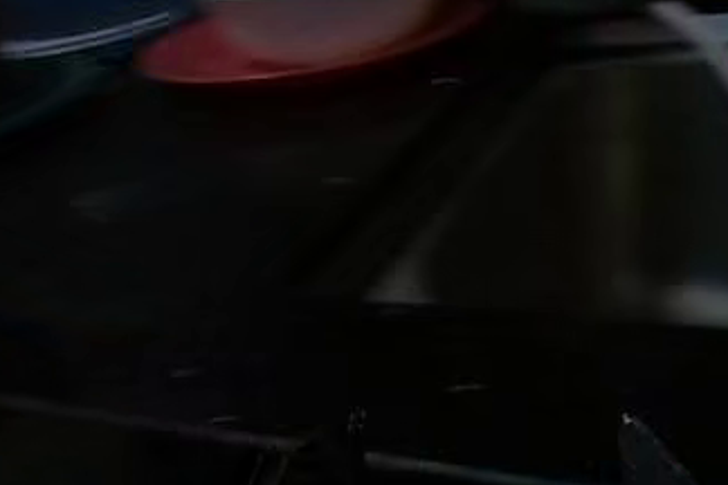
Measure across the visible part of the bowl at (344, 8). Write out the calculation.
Real span ≈ 12.9 cm
Opposite edges: (214, 18), (434, 2)
Apparent span = √((434 - 214)² + (18 - 2)²) = 221 px
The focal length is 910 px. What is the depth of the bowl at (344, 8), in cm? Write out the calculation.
Depth = focal length · real span / apparent span = 910 · 12.9 / 221 = 53.1 cm
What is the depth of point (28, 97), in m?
0.532
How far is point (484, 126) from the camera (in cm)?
49.2
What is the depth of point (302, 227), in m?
0.353
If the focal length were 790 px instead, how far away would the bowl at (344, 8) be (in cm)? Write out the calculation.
Depth = focal length · real span / apparent span = 790 · 12.9 / 221 = 46.1 cm
